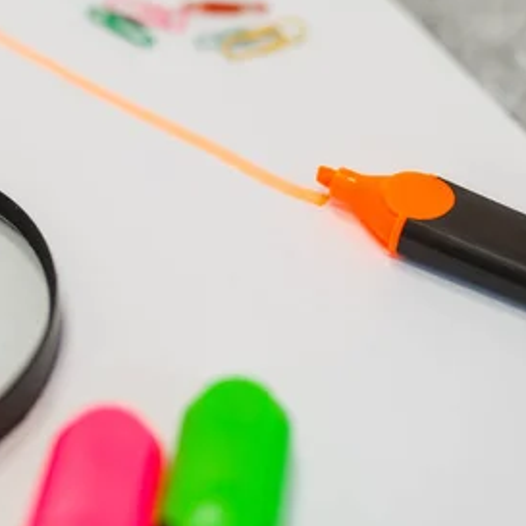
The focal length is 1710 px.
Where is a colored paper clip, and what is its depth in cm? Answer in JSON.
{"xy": [264, 39], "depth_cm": 50.1}
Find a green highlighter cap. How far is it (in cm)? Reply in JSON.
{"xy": [228, 474], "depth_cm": 37.0}
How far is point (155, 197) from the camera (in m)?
0.452
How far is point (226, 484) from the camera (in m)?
0.368
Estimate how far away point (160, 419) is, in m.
0.404
